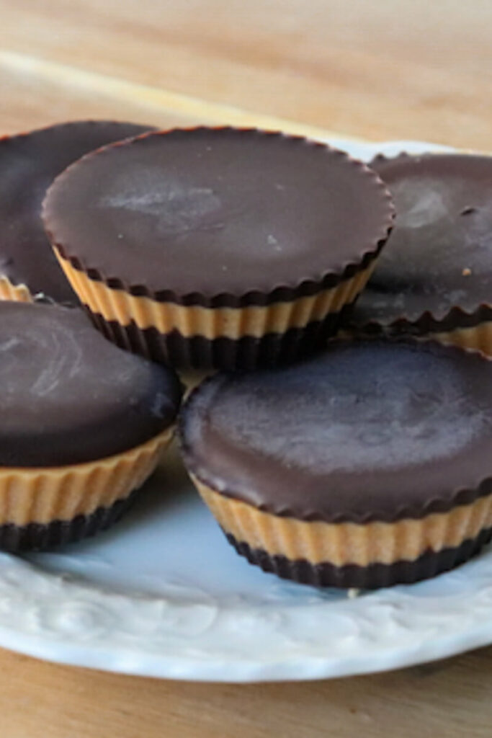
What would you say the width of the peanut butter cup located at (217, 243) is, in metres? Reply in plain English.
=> Something like 0.066 m.
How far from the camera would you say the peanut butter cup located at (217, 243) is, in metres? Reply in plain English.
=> Depth: 0.360 m.
